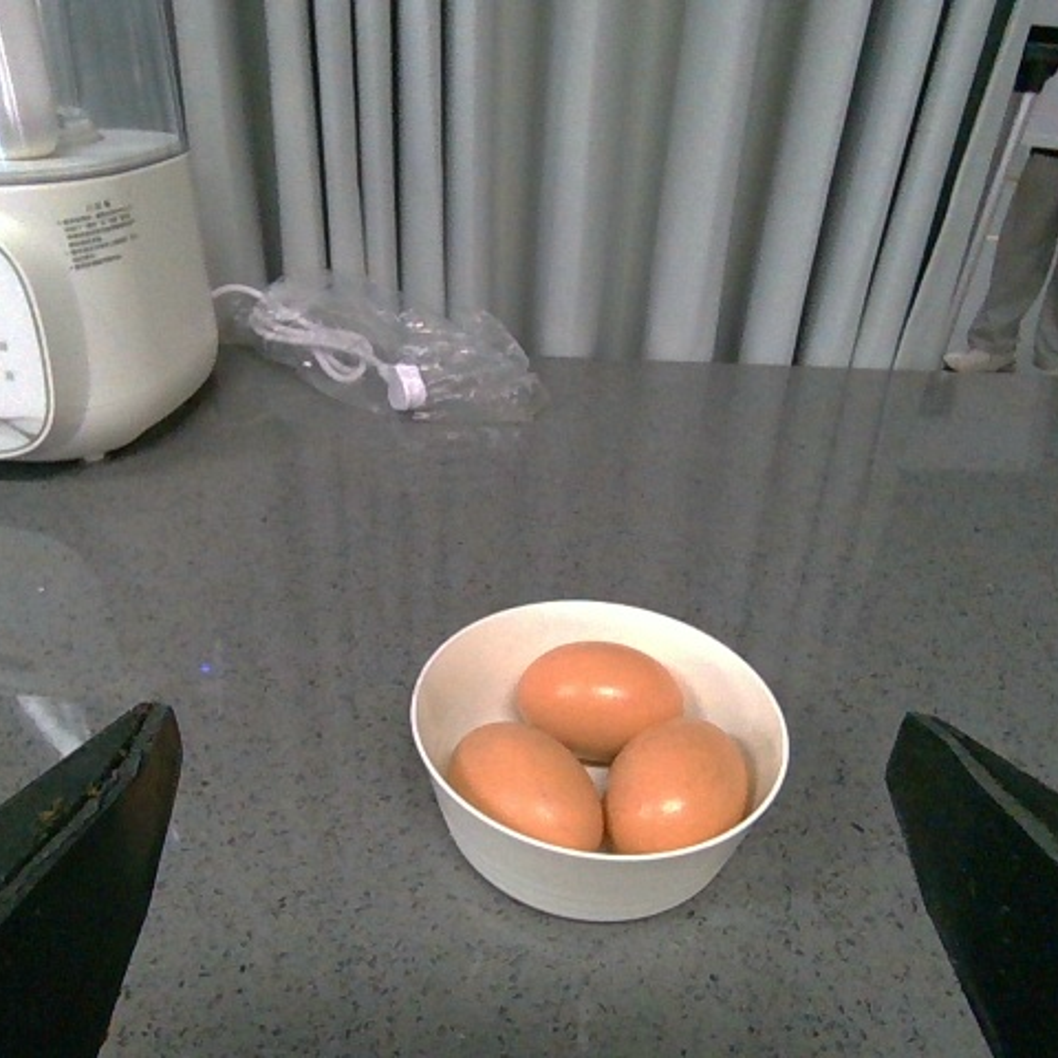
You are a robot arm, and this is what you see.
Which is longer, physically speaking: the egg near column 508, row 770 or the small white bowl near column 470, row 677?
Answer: the small white bowl
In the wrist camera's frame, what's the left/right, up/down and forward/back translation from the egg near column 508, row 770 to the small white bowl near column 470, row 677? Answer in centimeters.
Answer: 1.0 centimeters to the left, then 2.1 centimeters up, then 4.5 centimeters forward
